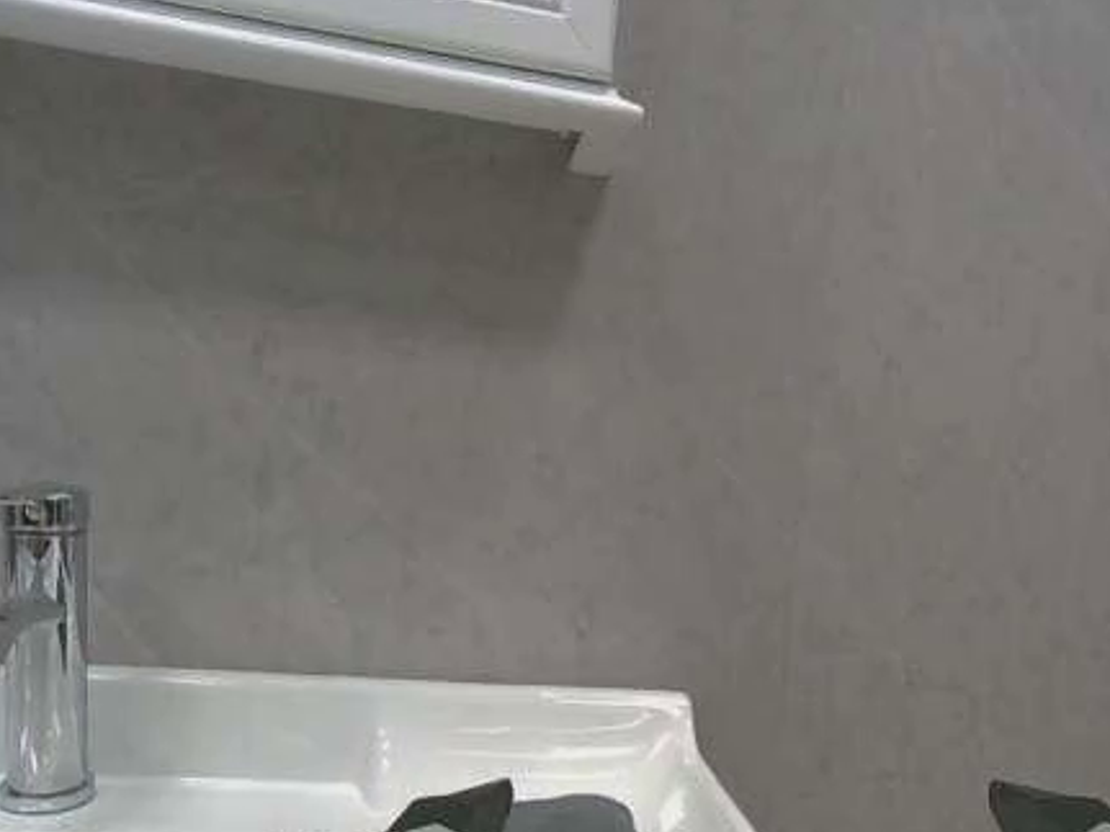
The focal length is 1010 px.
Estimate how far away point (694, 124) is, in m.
0.719
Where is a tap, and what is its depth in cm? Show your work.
Location: (32, 637)
Edge pixels: (4, 493), (10, 810)
Apparent size = √((10 − 4)² + (810 − 493)²) = 317 px
Actual size ≈ 19.1 cm
Distance from the camera = focal length × actual size / apparent size = 1010 × 19.1 / 317 = 60.9 cm
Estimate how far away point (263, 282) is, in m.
0.664
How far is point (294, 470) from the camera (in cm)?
68.2
